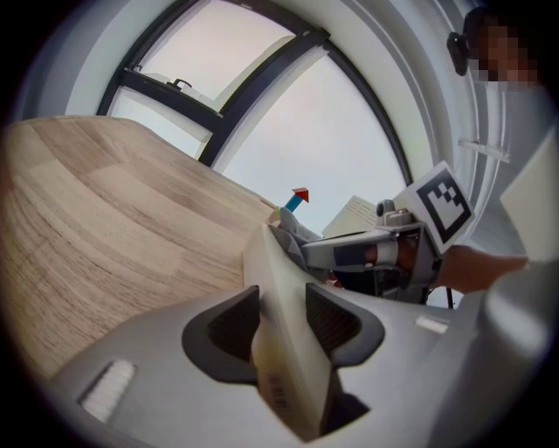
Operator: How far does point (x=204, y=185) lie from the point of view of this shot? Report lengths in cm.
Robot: Estimated at 27.6 cm.
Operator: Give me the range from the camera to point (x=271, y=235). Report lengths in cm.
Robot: Point (x=271, y=235) sits about 16.1 cm away.
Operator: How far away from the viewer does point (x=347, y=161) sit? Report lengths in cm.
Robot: The camera is 86.8 cm from point (x=347, y=161).
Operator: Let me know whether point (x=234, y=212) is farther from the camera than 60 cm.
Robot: no
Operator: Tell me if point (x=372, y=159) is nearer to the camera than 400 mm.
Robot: no
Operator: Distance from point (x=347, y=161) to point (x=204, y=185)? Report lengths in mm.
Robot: Somewhere around 965 mm.
